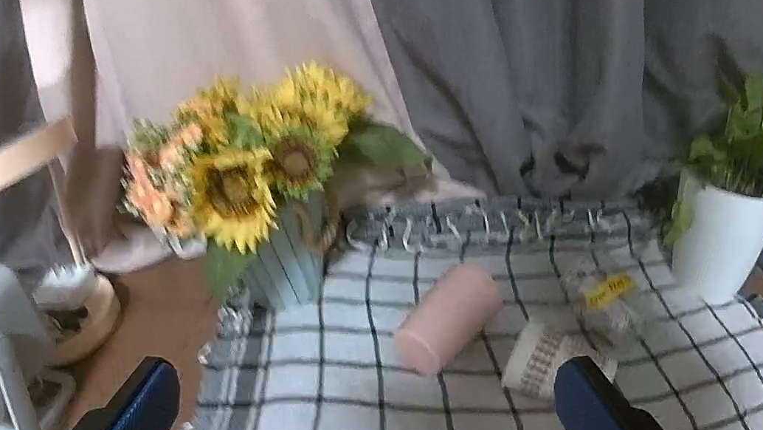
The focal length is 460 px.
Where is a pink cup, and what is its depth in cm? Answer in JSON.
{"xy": [455, 309], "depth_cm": 44.1}
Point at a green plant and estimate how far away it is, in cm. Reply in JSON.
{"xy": [742, 159], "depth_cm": 37.5}
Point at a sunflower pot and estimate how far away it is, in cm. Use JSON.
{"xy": [283, 275], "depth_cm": 53.1}
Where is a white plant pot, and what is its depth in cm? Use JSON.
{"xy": [718, 252], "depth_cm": 41.9}
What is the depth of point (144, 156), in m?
0.397
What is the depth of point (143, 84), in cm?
51.9
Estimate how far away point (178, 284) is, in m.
0.646
